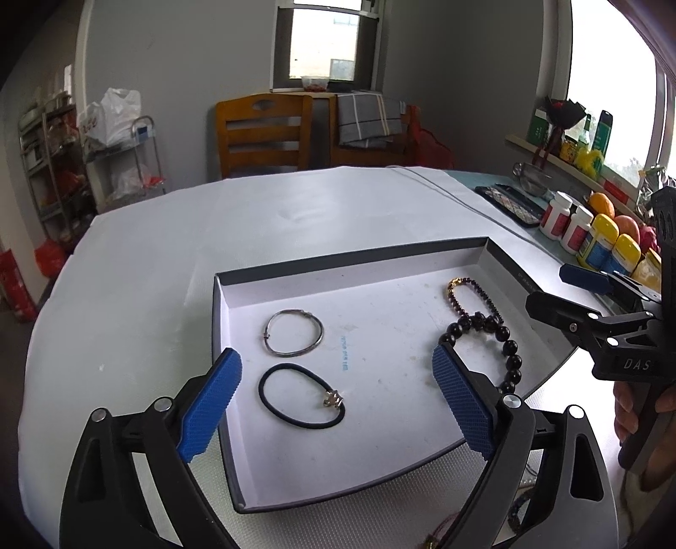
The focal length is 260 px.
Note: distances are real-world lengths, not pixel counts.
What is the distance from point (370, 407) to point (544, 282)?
0.31 metres

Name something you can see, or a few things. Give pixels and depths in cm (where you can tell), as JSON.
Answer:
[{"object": "gold charm", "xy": [456, 282], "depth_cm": 25.4}, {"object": "metal charm", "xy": [333, 400], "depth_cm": 15.9}, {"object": "shallow grey-rimmed box tray", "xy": [351, 264], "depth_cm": 22.9}, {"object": "silver bangle", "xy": [292, 332]}, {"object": "large black bead bracelet", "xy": [499, 338]}]

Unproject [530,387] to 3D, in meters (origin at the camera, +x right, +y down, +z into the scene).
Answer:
(0.168, 0.095, 0.168)

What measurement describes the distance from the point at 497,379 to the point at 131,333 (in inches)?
12.85

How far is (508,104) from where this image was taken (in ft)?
2.36

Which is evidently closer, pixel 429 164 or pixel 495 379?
pixel 495 379

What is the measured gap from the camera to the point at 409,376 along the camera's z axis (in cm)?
17.9

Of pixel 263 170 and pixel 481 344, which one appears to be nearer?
pixel 481 344

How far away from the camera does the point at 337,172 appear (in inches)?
19.20

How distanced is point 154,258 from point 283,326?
19.9 cm

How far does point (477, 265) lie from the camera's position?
0.29 meters

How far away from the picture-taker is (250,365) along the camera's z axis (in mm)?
177

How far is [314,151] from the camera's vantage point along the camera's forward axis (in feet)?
3.46

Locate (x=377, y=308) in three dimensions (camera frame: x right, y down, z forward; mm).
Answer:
(35, 26, 229)

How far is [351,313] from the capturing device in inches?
8.72

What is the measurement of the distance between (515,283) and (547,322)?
0.456 ft

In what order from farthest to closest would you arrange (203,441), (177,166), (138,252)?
(177,166), (138,252), (203,441)

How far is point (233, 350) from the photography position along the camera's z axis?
105 millimetres
